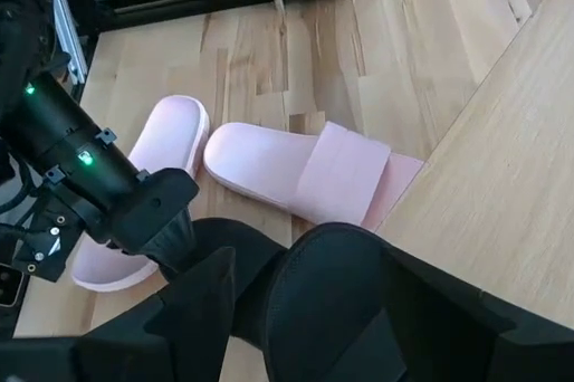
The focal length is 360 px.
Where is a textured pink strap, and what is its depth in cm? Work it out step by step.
Location: (342, 174)
Opposite edges: (306, 165), (374, 193)
Apparent size = sqrt((374 - 306)^2 + (193 - 165)^2) = 74 px
Physical size: about 6.9 cm
Depth = focal length * physical size / apparent size = 360 * 6.9 / 74 = 33.6 cm
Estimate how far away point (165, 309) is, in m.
0.067
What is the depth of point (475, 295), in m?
0.073
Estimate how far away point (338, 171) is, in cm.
34.4
